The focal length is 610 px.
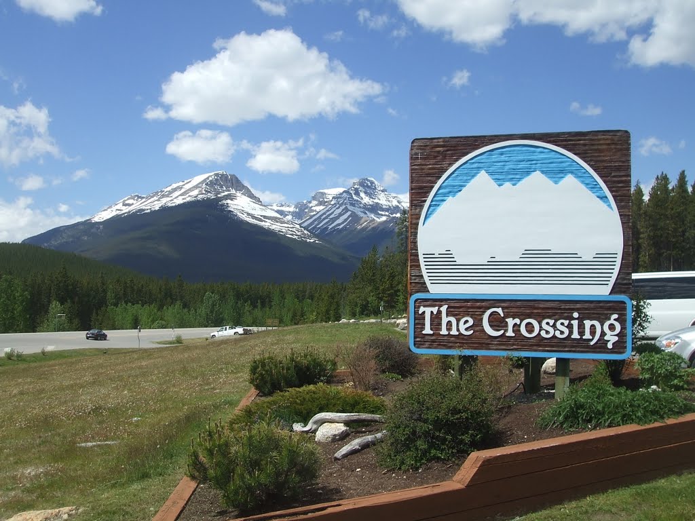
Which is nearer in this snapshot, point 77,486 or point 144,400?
point 77,486

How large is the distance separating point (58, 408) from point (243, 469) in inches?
520

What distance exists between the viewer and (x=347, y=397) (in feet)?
30.6

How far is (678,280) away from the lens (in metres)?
19.5

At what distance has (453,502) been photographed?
5348 mm

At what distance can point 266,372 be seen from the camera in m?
11.6

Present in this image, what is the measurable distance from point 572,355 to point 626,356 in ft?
2.17

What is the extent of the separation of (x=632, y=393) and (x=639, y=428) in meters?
0.84

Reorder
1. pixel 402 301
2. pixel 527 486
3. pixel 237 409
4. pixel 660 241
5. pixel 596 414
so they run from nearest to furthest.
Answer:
pixel 527 486 < pixel 596 414 < pixel 237 409 < pixel 402 301 < pixel 660 241

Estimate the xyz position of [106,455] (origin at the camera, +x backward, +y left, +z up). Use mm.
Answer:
(-10188, 4049, -3274)

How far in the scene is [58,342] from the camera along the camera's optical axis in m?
61.9

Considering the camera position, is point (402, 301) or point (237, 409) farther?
point (402, 301)

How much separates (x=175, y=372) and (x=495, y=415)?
16.6 metres

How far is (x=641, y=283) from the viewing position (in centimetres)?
1991

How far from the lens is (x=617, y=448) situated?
19.6ft

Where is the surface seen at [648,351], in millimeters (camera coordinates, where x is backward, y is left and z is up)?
(-10656, -5283, -1590)

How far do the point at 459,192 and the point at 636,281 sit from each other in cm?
1438

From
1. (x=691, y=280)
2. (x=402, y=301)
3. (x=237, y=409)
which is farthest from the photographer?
(x=402, y=301)

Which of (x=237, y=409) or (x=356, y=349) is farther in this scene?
(x=356, y=349)

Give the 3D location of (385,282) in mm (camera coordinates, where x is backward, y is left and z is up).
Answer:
(-45250, -2858, -1644)

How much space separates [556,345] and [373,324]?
2646cm

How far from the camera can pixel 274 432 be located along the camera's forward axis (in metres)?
6.12

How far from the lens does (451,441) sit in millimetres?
6523
